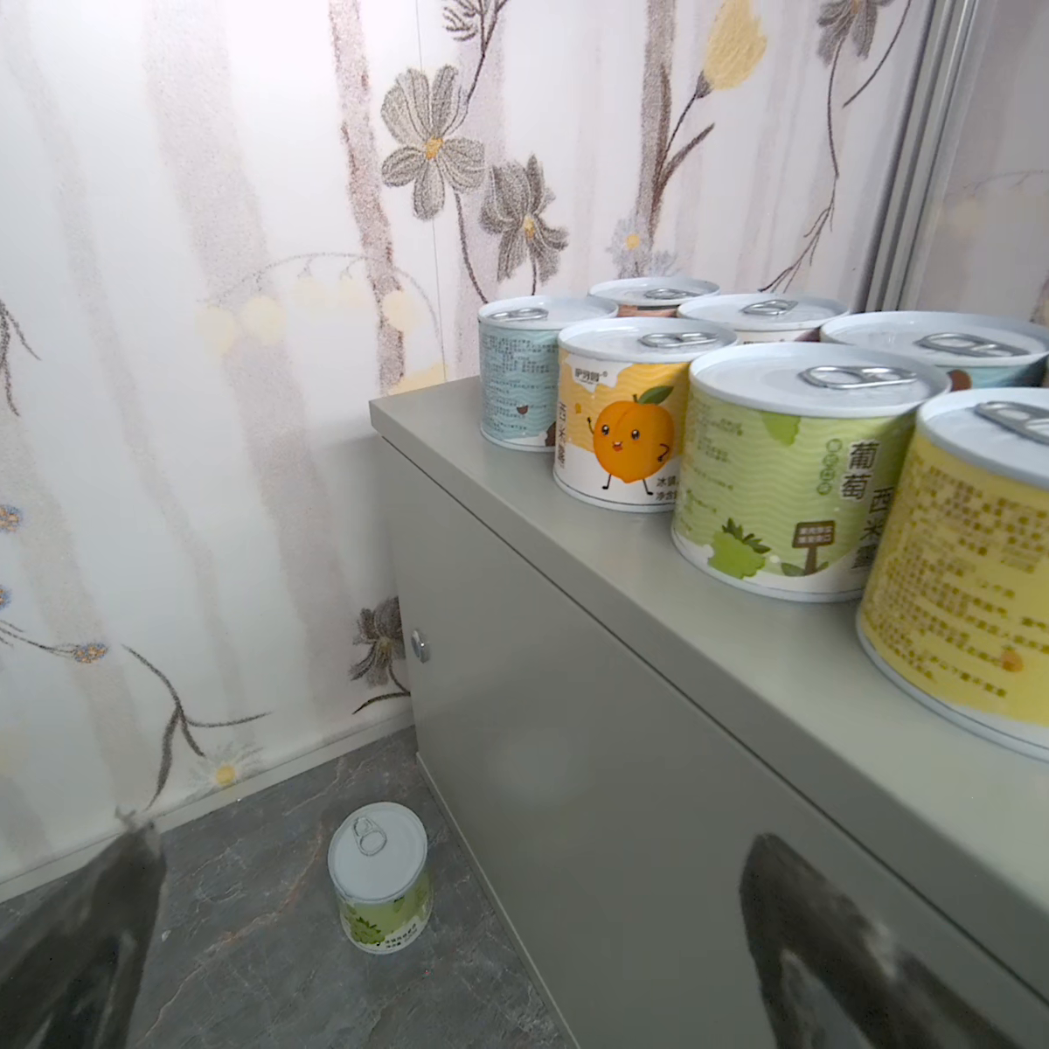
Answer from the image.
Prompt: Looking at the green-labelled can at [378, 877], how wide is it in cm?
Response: Approx. 7.1 centimeters

